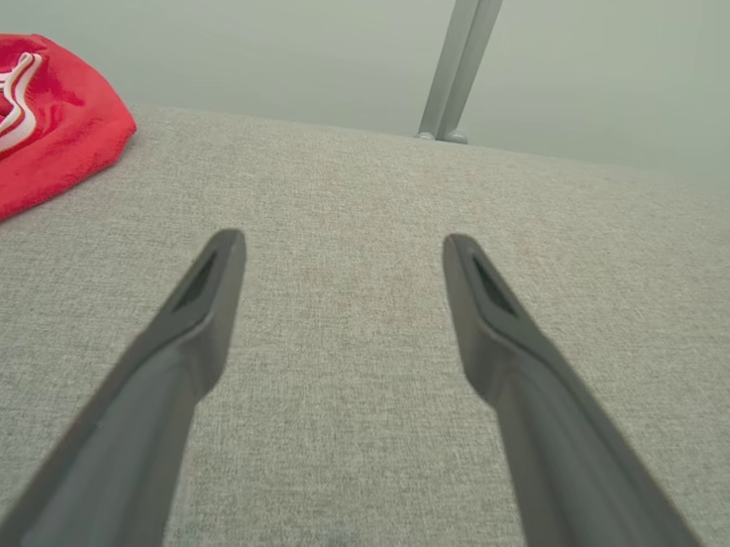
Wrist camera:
the depth at the grey post located at 474,6 (cm)? Roughly is fine. Just the number.
Answer:
63
the depth at pixel 392,254 (cm)? Roughly is fine. Just the number.
Answer:
27
the depth at pixel 600,219 (cm)? Roughly is fine. Just the number.
Answer:
36
the depth at pixel 534,55 (cm)? Roughly is fine. Just the number.
Answer:
69
the depth at pixel 605,39 (cm)? Roughly is fine. Just the number.
Answer:
69
